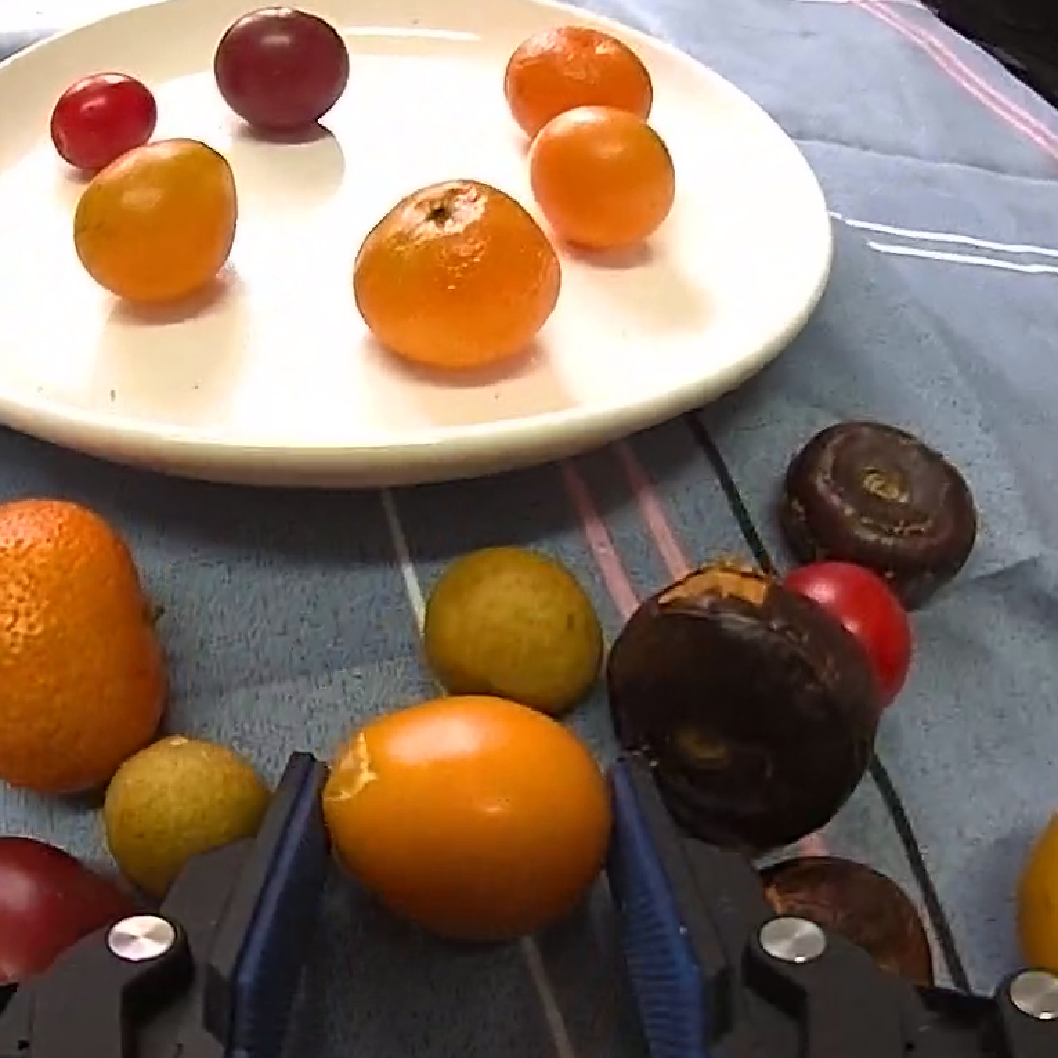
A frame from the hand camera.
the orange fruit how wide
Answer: 37 mm
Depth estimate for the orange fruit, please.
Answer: 101 mm
